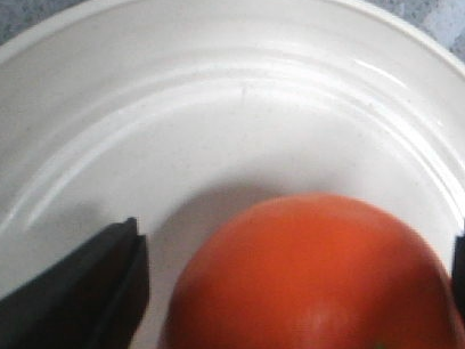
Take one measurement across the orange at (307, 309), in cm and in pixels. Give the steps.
True size ≈ 5.7 cm
Edge pixels: (169, 309), (454, 309)
Size in pixels = 454 - 169 = 285 px
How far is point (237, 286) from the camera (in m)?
0.103
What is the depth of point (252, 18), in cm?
15.7
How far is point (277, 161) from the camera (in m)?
0.172
